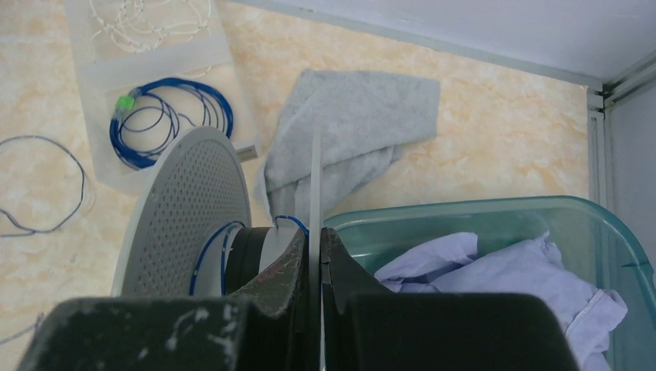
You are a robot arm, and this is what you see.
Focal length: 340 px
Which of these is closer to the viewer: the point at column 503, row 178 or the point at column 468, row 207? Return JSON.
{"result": "point at column 468, row 207"}
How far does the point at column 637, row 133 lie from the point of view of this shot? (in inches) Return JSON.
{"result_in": 18.9}
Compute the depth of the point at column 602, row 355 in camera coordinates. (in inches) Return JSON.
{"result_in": 13.1}
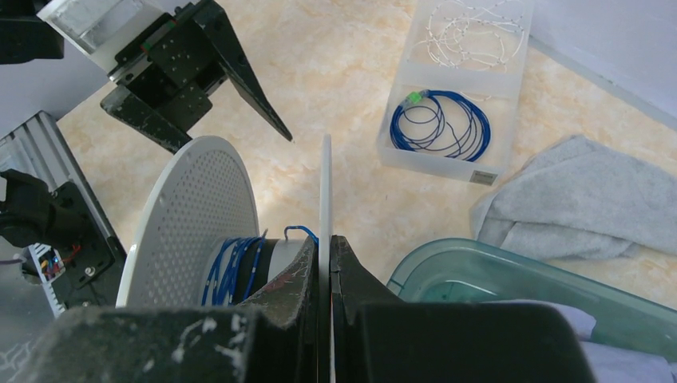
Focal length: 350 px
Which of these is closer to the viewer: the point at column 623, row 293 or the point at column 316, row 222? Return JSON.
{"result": "point at column 623, row 293"}
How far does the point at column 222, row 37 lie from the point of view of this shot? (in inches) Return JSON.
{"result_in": 10.0}
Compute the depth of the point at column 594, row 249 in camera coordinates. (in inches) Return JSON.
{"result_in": 15.2}
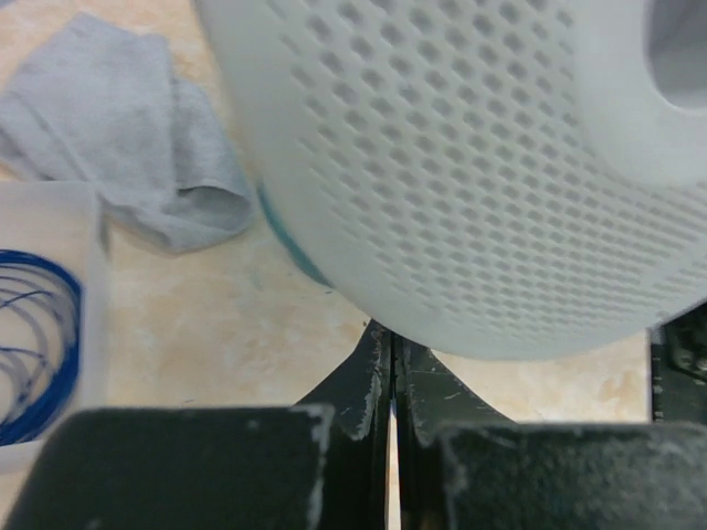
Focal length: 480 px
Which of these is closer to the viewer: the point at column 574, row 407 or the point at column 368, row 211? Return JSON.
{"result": "point at column 368, row 211"}
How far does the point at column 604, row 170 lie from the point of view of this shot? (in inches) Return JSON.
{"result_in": 3.4}
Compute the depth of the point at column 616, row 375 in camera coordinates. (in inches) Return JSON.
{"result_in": 16.5}
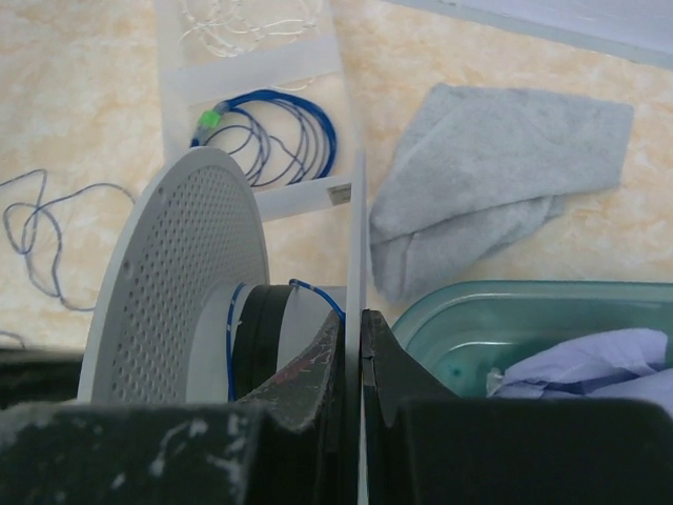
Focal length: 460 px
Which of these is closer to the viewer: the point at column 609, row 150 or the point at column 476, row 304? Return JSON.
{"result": "point at column 476, row 304"}
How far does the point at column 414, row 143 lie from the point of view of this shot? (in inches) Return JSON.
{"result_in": 16.0}
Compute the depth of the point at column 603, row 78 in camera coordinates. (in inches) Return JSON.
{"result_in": 16.9}
